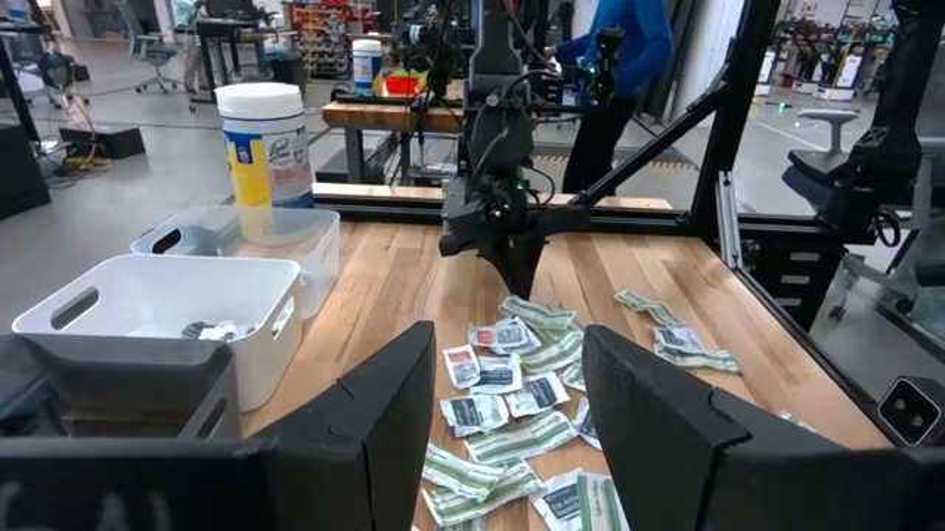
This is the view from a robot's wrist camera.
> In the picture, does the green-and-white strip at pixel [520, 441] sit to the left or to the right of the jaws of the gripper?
Right
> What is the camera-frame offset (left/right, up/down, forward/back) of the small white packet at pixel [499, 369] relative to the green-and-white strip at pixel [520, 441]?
Left 1.3 centimetres, up 4.3 centimetres and forward 7.6 centimetres
